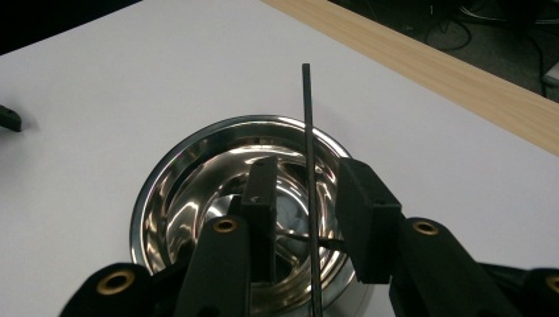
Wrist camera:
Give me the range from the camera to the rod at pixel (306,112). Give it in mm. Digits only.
200
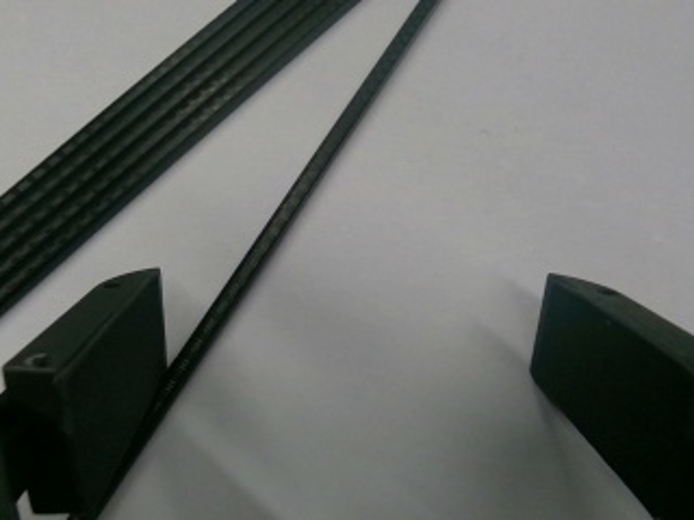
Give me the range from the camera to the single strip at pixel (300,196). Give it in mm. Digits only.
126
